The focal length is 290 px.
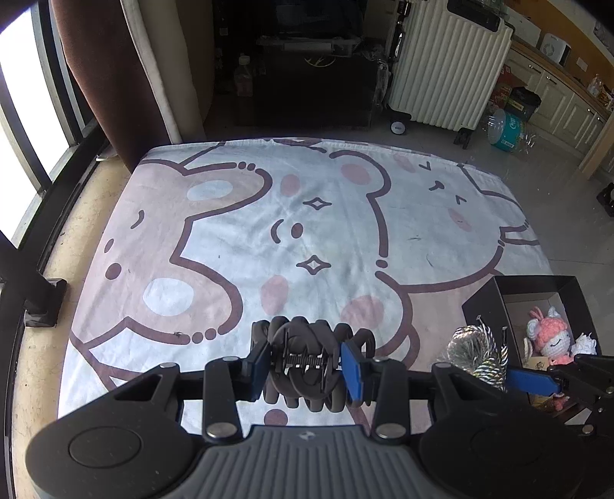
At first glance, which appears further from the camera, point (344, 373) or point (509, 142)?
point (509, 142)

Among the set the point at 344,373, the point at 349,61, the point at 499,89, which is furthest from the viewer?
the point at 499,89

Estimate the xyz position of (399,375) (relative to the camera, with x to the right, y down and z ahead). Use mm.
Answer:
(31, 31, 88)

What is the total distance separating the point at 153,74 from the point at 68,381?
41.6 cm

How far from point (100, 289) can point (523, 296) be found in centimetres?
54.6

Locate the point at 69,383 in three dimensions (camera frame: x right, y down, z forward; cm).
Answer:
(-27.3, 11.8, 23.0)

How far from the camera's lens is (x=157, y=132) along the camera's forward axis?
396 mm

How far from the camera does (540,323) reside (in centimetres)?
27.6

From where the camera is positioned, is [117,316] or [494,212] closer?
[117,316]

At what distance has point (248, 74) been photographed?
60.9cm

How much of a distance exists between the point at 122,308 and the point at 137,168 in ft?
0.903

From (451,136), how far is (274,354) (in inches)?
42.80

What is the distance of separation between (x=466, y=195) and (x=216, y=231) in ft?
1.336

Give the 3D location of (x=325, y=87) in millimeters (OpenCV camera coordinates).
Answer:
(53, -523, 648)

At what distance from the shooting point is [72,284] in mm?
345

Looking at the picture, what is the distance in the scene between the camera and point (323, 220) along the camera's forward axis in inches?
14.06

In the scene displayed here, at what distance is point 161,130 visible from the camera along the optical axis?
1.296 feet

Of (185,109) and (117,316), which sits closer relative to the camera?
(117,316)

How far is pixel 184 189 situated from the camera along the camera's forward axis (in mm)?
373

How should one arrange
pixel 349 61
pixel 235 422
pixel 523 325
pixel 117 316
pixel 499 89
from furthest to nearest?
pixel 499 89 > pixel 349 61 > pixel 523 325 > pixel 117 316 > pixel 235 422

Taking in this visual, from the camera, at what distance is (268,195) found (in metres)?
0.375

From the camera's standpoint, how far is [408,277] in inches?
12.79

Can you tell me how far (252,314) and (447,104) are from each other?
909 mm
